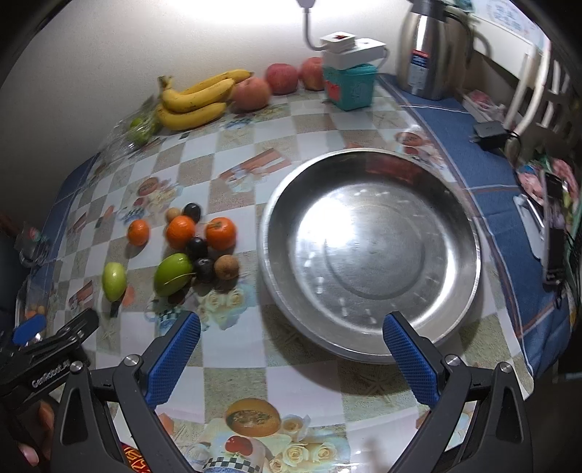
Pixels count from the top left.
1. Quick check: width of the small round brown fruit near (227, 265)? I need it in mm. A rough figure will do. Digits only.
26
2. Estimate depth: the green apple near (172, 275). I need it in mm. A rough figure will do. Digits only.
210
